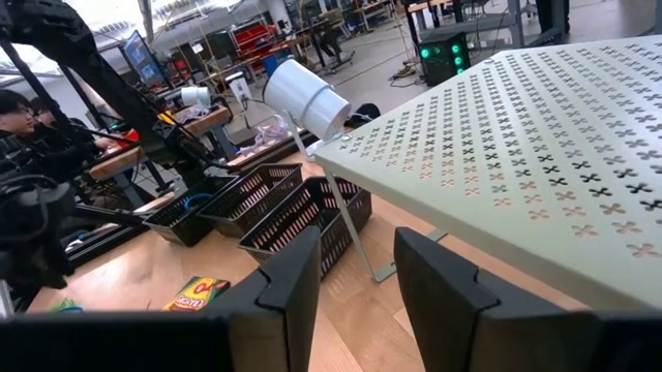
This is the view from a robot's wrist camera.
Estimate the distance from the camera to the spot at pixel column 284, row 78. A rough figure will do.
Answer:
636 mm
Relative to the spot at pixel column 622, row 145, how far back does the spot at pixel column 182, row 55 sit? A rough figure will do.
Answer:
3642 mm
Work out how far the spot at pixel column 622, row 145 is from the spot at pixel column 182, row 55. A rough figure will do.
Answer:
4313 mm
Estimate the real-world distance between the spot at pixel column 186, row 211 and the spot at pixel column 64, row 186. A rough figure will do.
Answer:
200 mm
Tell me: the spot at pixel column 401, row 63 or the spot at pixel column 64, row 186, which is nearer the camera?
Answer:
the spot at pixel column 64, row 186
Tell me the distance from the viewpoint to the spot at pixel column 558, row 205. A rough figure will do.
Answer:
128 mm
Could you estimate how far the spot at pixel column 186, row 211 is from the camera? A rough figure will do.
Answer:
623 mm
Not the pixel distance, the real one: how far is the spot at pixel column 558, row 205 from the spot at pixel column 401, row 63? A rough figure will do.
Answer:
4471 mm
